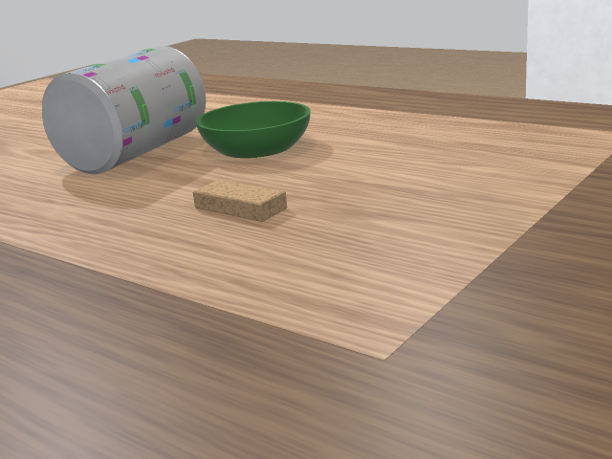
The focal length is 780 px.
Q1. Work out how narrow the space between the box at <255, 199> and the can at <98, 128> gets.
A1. 8.9 cm.

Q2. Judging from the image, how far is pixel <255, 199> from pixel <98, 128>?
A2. 15.2 cm.

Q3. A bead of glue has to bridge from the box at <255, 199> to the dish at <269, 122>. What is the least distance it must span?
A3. 6.5 cm.

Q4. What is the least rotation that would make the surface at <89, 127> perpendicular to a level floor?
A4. 0°.

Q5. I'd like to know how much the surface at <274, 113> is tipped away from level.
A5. 68°.

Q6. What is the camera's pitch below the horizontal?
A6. 23°.

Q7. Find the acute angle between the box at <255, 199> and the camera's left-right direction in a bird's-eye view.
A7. 36°.

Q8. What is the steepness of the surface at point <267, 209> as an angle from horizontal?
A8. 90°.

